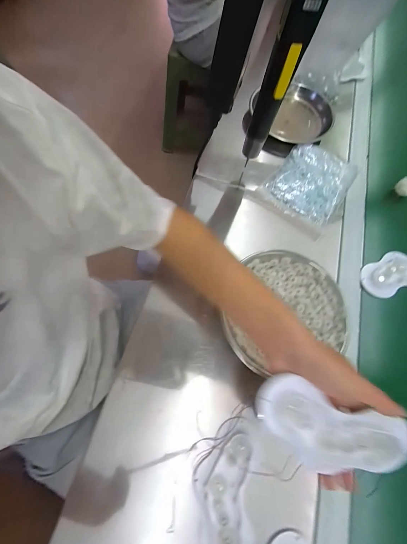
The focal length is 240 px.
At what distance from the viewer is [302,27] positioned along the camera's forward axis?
0.250 metres

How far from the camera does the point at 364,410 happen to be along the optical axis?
0.247 metres

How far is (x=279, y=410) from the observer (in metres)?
0.245

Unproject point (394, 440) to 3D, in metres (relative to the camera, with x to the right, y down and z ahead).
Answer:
(0.181, 0.159, 0.242)

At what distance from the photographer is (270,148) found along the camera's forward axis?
0.515 m

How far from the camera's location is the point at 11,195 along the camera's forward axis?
6.85 inches

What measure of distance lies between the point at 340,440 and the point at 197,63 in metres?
1.222

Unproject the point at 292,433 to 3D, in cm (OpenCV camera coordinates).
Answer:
(8.6, 15.6, 24.5)

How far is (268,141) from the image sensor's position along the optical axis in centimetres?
50.8

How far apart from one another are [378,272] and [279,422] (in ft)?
1.089

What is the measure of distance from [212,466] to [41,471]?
35.0cm

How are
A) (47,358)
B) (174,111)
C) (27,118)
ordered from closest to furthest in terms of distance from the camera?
(27,118)
(47,358)
(174,111)

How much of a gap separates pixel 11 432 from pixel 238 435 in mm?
344

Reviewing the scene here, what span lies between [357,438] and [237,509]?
175 mm

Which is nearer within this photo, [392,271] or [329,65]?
[392,271]

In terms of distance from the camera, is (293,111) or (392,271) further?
(293,111)

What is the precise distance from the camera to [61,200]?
0.653 ft

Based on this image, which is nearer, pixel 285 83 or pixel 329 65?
pixel 285 83

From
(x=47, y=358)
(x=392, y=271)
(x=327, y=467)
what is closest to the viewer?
(x=327, y=467)

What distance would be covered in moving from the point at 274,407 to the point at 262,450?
131 millimetres

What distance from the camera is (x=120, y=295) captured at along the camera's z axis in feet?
1.793

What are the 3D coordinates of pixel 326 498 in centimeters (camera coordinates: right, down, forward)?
(16.0, 29.4, 33.3)

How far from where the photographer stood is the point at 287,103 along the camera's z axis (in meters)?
0.576
